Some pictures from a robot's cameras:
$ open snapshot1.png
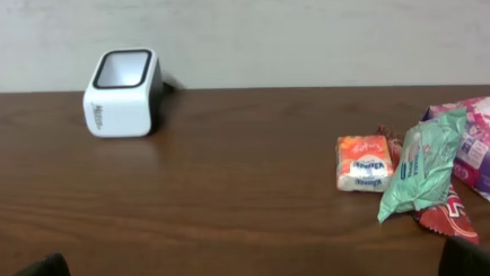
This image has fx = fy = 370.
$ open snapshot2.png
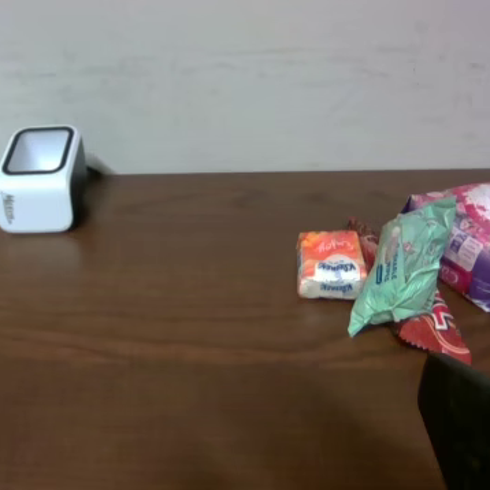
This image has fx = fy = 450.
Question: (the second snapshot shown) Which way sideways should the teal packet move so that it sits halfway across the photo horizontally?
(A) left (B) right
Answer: A

